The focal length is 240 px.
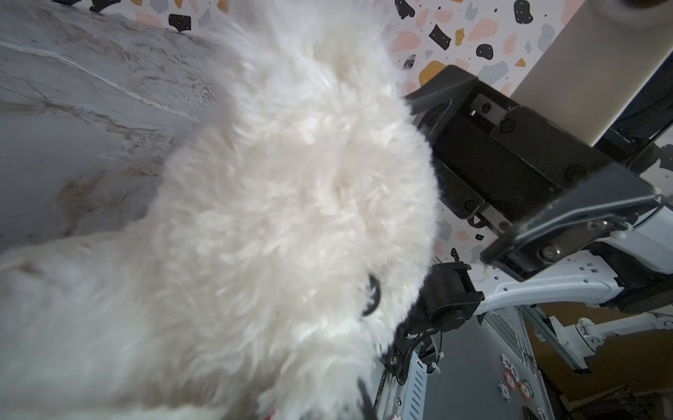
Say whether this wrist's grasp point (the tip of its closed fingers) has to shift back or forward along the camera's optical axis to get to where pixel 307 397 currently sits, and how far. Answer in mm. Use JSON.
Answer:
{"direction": "back", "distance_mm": 36}

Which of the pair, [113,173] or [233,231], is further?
[113,173]

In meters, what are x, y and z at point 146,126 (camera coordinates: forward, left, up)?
(0.352, 0.277, 0.133)

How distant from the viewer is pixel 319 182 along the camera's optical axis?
0.205 feet

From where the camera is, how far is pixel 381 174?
0.071 meters

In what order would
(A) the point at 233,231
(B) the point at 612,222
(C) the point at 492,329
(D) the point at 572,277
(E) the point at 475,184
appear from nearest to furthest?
1. (A) the point at 233,231
2. (B) the point at 612,222
3. (E) the point at 475,184
4. (D) the point at 572,277
5. (C) the point at 492,329

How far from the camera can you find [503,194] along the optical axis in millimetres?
146

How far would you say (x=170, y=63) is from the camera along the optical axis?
46.2 cm

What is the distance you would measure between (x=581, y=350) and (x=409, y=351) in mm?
1144

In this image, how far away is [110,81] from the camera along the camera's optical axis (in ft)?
1.171

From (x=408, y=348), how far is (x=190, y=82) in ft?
2.045

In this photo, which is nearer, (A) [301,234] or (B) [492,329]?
(A) [301,234]

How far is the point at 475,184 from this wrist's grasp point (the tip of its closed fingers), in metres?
0.136

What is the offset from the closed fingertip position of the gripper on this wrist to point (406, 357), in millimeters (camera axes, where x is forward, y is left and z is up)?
(298, -124, -162)

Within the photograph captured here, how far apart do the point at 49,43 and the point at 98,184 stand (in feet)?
0.788

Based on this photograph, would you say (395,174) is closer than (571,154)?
Yes

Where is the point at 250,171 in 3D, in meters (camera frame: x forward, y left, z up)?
(0.057, 0.020, 0.011)

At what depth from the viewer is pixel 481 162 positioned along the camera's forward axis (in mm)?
153

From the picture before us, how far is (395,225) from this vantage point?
75mm

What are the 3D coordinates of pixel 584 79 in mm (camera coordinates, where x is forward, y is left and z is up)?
(121, -130, 68)

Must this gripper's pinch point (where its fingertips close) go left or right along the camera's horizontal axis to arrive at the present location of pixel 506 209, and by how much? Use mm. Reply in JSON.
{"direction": "right", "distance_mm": 109}

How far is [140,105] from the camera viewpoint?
0.366 m

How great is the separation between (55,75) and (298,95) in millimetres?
462

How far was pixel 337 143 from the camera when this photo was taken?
64mm

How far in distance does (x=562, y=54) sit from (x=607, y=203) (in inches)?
3.27

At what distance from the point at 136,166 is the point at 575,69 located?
1.394 ft

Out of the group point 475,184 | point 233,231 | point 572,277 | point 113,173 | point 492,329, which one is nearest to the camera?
point 233,231
